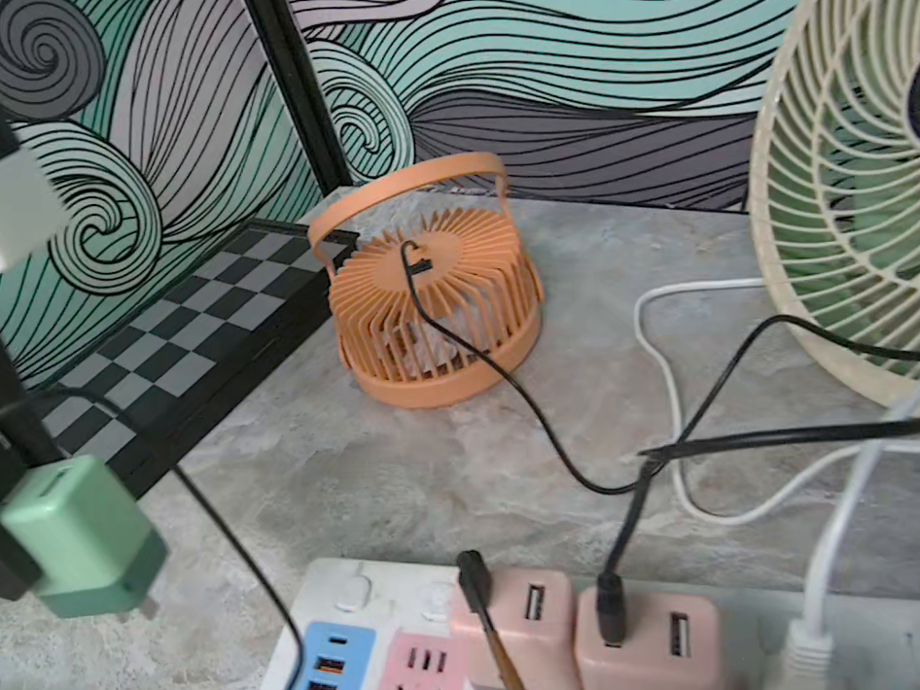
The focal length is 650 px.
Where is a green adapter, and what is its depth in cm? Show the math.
Location: (77, 521)
Opposite edges: (31, 470), (130, 609)
Size in the image = √((130 - 31)² + (609 - 470)²) = 171 px
Actual size ≈ 5.2 cm
Depth = focal length × actual size / size in the image = 650 × 5.2 / 171 = 19.8 cm
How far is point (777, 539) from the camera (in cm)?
28.8
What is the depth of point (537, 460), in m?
0.371
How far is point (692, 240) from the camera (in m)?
0.450
